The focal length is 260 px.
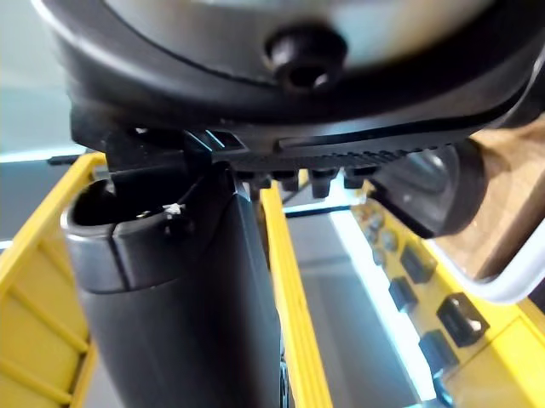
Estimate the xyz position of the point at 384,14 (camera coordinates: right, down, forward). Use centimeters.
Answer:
(1.9, -3.5, 4.5)

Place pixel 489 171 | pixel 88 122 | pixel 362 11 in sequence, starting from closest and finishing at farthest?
pixel 362 11, pixel 88 122, pixel 489 171

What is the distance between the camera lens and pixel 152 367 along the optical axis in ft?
0.176

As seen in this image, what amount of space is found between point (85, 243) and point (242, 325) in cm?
4.0

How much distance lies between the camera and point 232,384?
0.065 meters

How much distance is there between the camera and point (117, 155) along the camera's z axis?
2.62 inches

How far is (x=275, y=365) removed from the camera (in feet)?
0.272

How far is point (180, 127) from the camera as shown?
0.061 metres

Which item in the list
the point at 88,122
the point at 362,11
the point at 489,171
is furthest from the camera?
the point at 489,171

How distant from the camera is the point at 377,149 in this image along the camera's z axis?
7.3 centimetres

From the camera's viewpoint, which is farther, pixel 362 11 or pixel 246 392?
pixel 246 392

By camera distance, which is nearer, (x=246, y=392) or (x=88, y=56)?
(x=88, y=56)

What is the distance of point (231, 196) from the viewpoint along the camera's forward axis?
0.233 feet

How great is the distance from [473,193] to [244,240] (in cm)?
30.1

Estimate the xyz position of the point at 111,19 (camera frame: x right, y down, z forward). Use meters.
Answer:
(-0.030, -0.035, 0.045)

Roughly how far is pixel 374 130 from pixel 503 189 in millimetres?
273

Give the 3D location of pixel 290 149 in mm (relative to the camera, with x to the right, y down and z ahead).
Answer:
(4, -17, 71)

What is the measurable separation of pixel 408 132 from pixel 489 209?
11.07 inches

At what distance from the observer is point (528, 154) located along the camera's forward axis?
0.219 metres

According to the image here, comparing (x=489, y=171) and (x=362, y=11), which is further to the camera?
(x=489, y=171)

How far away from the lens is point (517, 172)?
0.758 feet

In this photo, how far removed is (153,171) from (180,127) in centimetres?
1.4
